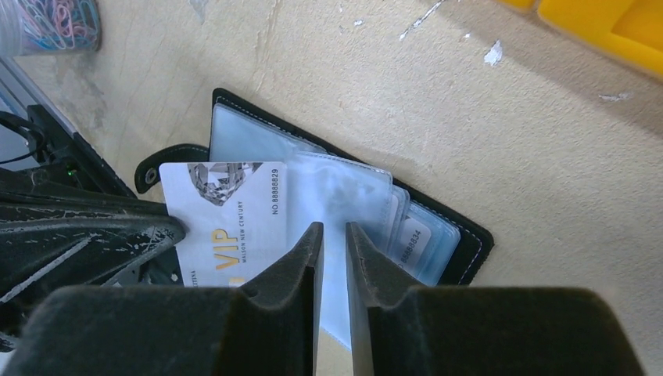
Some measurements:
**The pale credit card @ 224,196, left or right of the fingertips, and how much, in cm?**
5.1 centimetres left

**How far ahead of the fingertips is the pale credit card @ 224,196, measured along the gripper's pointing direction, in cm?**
1.5 centimetres

